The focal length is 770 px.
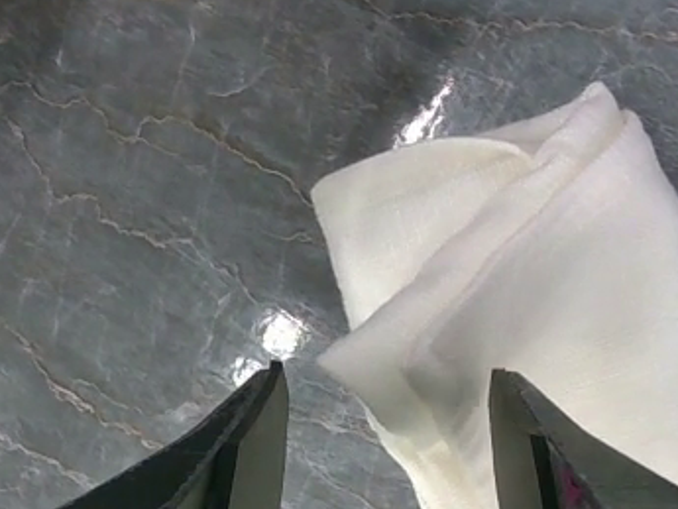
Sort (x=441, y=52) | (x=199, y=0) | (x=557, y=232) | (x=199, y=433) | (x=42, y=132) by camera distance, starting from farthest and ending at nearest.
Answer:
(x=42, y=132) > (x=199, y=0) > (x=441, y=52) > (x=557, y=232) > (x=199, y=433)

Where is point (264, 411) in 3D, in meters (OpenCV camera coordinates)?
(-0.012, 0.025, 0.122)

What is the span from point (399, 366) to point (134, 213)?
0.121 m

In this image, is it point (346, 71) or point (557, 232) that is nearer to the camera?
point (557, 232)

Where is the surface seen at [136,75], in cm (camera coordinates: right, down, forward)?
(-5.7, -5.1, 22.5)

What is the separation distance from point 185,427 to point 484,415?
0.364 ft

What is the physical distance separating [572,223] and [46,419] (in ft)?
0.595

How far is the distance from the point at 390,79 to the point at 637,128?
2.77 inches

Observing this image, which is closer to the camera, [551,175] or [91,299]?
[551,175]

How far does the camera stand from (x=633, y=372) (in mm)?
155

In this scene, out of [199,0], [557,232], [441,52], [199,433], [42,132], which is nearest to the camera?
[199,433]

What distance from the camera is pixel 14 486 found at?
0.255 metres

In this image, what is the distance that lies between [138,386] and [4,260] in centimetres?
5.9

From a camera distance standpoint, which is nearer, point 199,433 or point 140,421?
point 199,433

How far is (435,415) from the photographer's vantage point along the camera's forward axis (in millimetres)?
142

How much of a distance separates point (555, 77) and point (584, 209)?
5.5 cm

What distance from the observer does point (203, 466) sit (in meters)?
0.097

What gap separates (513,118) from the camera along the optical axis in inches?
7.53

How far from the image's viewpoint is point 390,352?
0.138 meters

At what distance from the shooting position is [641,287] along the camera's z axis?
0.151 m

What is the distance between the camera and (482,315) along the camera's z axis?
0.465 feet

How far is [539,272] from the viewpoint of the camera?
145mm

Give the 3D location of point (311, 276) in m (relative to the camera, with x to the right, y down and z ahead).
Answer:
(-0.007, 0.006, 0.213)
